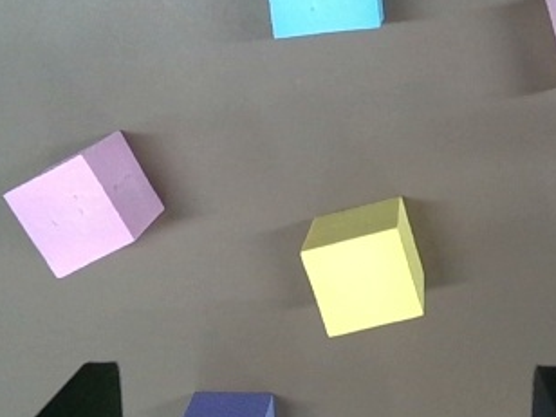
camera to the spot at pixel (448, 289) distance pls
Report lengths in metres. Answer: I'd estimate 0.489 metres.
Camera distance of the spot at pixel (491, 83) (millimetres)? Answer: Somewhere near 434 millimetres.
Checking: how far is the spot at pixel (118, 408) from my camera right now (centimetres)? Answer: 16.5 centimetres.
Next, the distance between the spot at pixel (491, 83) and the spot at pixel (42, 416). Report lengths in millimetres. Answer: Straight line: 367 millimetres.
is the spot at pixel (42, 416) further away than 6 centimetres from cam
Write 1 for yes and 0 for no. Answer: 1
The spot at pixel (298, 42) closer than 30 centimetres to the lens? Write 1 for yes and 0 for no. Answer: 0
